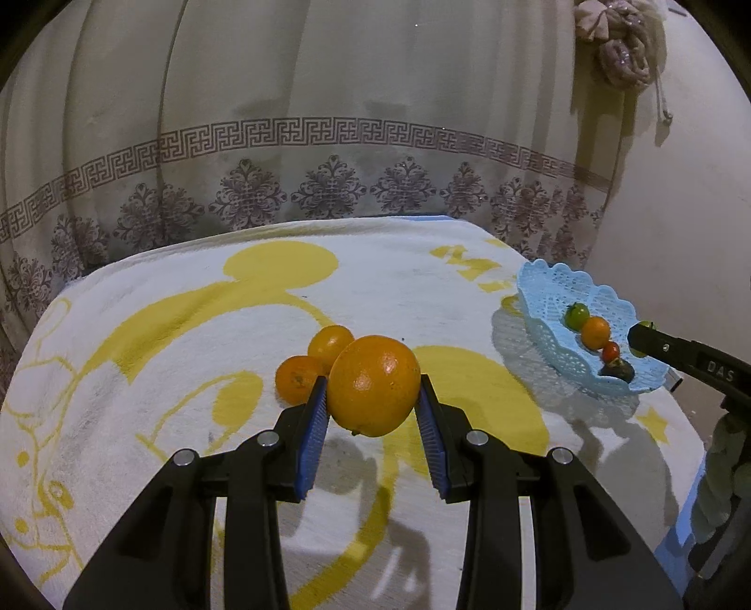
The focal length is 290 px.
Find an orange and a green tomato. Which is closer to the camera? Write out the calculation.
Orange: at (374, 377), depth ≈ 10.1 cm
Green tomato: at (577, 314), depth ≈ 28.7 cm
Comparison: 10.1 < 28.7
Answer: orange
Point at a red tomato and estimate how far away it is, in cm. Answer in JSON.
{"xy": [611, 350], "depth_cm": 24.6}
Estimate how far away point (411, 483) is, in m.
0.170
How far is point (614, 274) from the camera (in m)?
0.762
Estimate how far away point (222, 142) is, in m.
0.358
